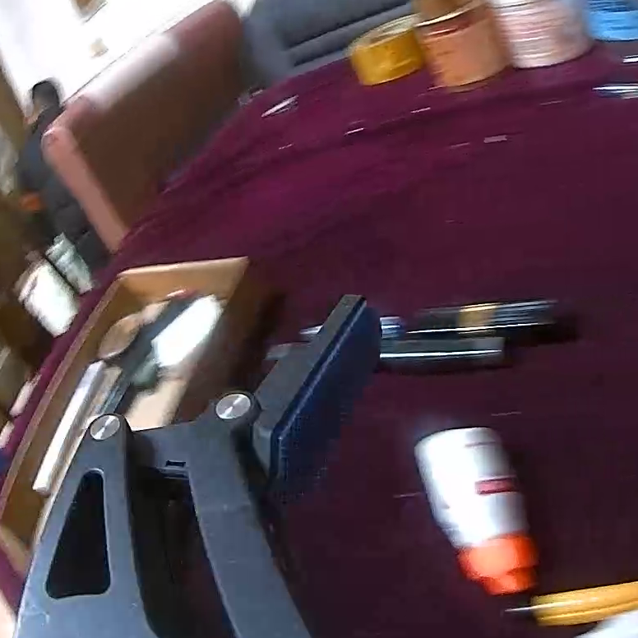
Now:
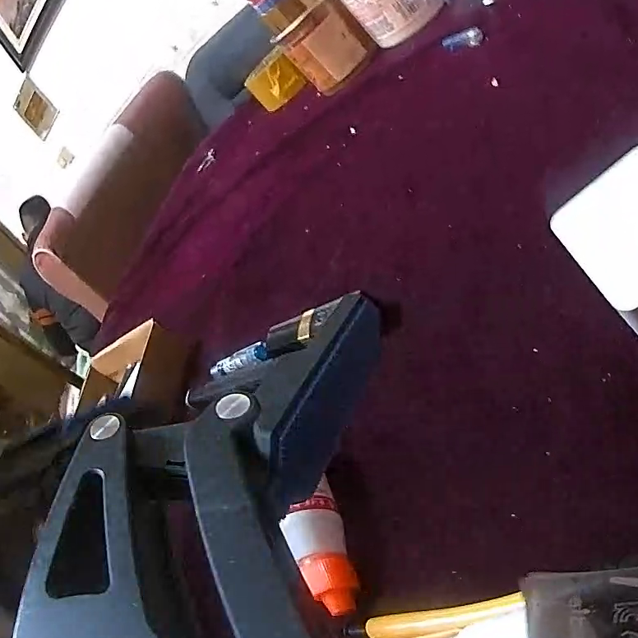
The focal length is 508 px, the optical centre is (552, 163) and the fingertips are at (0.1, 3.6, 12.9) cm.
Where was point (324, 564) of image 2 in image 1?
[515, 544]
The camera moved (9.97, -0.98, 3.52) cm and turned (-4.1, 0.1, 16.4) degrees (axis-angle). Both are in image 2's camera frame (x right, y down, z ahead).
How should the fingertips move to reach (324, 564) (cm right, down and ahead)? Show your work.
In image 1: (515, 544)
Lens distortion: too large to triangulate
Depth ≈ 12.4 cm
Right of the camera ≈ -8.1 cm
Down from the camera ≈ 14.3 cm
From the fingertips = (right, down, depth) − fingertips = (-8.1, 14.3, 12.4) − (0.1, 3.6, 12.9) = (-8.2, 10.7, -0.5) cm
If I closed now, would that point be between the fingertips? no
